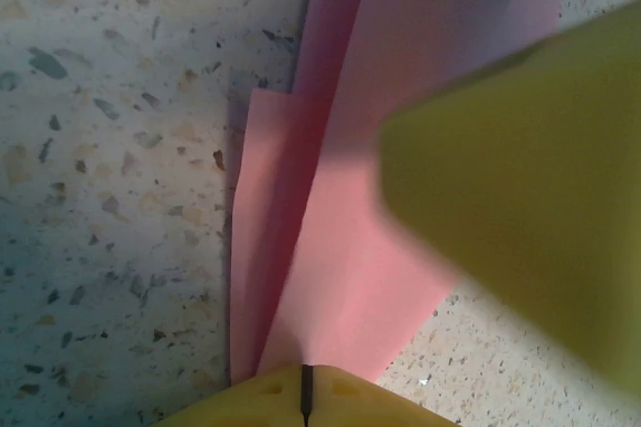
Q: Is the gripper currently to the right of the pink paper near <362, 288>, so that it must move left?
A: No
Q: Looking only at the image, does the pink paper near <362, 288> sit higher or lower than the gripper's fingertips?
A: Higher
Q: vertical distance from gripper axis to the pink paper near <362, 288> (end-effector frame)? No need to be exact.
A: Up: 13 millimetres
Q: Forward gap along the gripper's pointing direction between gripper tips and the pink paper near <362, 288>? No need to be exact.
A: 18 millimetres
